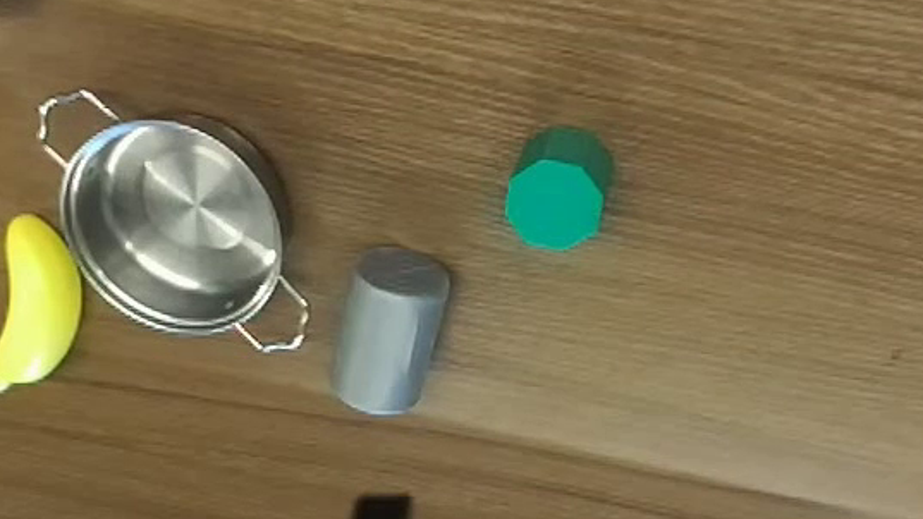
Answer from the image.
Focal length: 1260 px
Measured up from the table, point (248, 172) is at 18 millimetres.
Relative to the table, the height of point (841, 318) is 0 millimetres.
